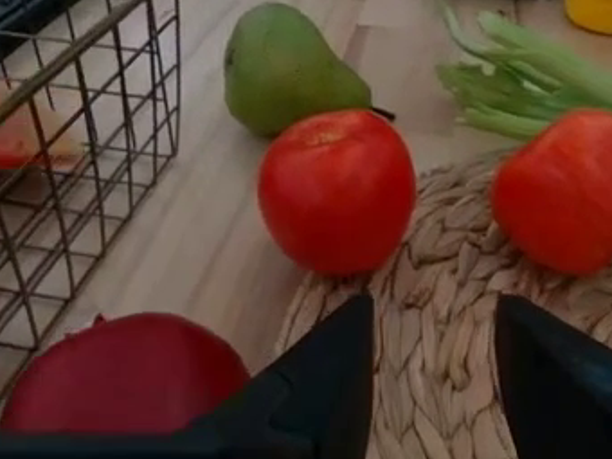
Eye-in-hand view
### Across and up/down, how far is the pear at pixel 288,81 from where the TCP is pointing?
left: 7.0 cm; up: 1.8 cm

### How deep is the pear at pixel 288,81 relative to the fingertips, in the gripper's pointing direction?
about 25.0 cm

